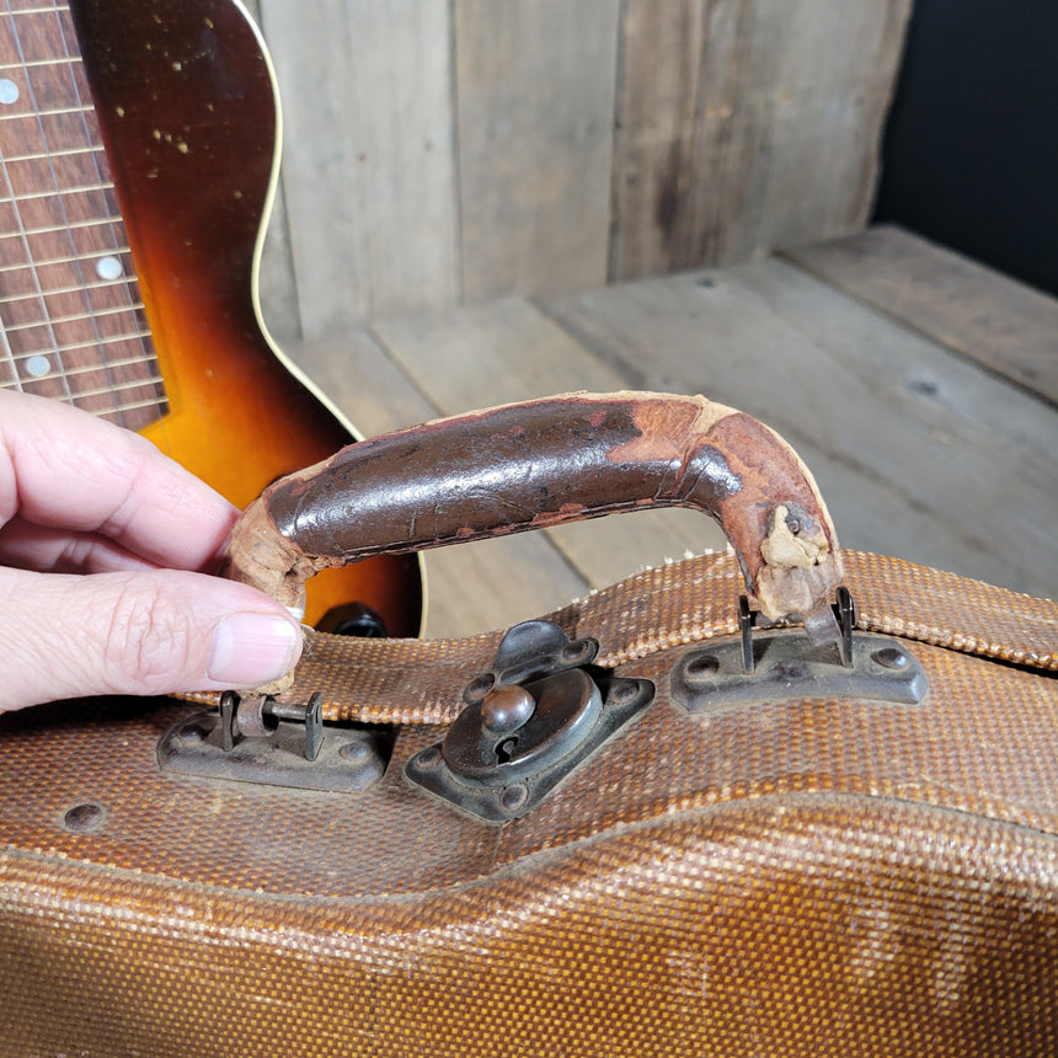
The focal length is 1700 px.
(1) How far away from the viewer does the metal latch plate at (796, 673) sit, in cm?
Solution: 34.6 centimeters
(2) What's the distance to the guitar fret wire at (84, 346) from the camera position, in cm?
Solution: 51.7 centimeters
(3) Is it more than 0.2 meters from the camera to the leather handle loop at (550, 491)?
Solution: yes
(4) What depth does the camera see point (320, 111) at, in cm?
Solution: 70.0 centimeters
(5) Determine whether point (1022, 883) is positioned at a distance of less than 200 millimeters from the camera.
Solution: no
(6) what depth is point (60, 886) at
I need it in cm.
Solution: 35.1 centimeters
